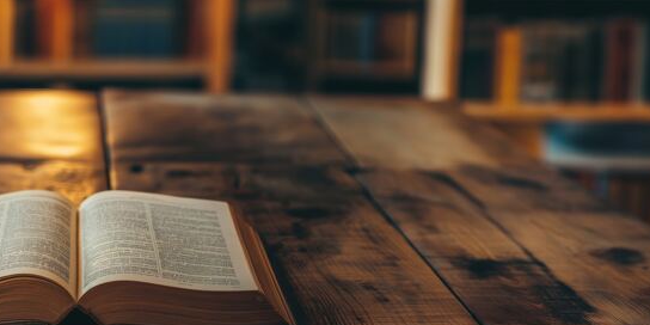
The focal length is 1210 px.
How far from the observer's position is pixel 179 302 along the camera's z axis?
103 cm

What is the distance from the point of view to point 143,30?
11.6ft

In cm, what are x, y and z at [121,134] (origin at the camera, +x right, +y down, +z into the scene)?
(-33, -5, 194)

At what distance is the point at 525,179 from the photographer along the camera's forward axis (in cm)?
174

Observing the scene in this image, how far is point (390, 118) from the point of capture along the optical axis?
221 cm

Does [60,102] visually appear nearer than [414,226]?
No

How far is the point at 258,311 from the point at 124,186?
566 mm

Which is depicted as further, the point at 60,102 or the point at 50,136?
the point at 60,102

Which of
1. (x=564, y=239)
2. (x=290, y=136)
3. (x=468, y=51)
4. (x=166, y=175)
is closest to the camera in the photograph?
(x=564, y=239)

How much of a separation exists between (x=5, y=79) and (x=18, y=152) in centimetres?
182

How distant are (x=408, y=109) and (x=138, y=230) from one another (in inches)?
47.8

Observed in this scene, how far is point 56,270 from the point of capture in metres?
1.06

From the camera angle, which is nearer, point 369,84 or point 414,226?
point 414,226

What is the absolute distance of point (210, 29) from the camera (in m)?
3.48

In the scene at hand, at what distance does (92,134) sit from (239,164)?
1.06ft

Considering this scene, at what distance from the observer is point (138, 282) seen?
40.7 inches

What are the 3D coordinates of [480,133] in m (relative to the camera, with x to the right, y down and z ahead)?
(0.27, -0.05, 2.13)

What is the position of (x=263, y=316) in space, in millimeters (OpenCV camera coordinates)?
(-53, 131, 1033)

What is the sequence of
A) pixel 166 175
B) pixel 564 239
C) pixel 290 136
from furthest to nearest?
pixel 290 136 → pixel 166 175 → pixel 564 239

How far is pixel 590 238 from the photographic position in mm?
1403

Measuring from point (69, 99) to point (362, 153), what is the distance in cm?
68

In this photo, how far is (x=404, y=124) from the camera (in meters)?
2.15

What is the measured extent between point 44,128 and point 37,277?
0.99m
